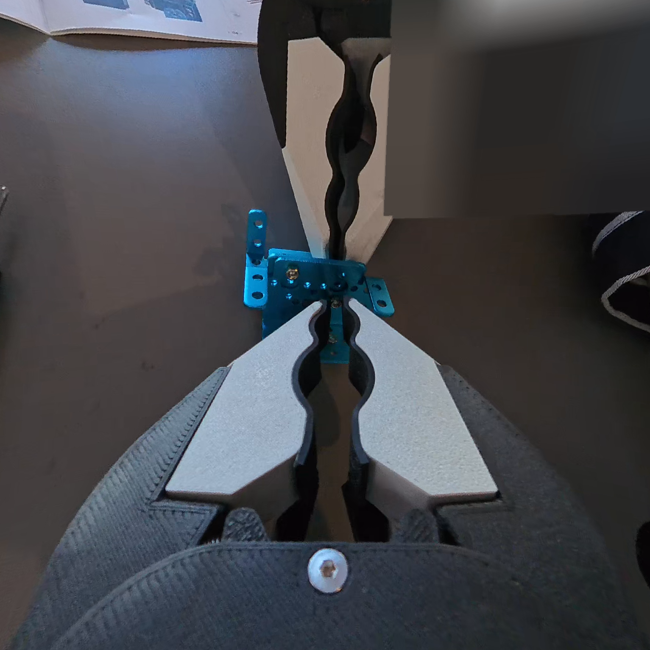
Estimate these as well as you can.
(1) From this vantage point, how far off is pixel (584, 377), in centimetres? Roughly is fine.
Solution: about 20 cm
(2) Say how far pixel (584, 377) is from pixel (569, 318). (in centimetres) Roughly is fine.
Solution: about 4 cm
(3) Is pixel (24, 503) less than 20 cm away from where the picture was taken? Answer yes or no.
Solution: yes
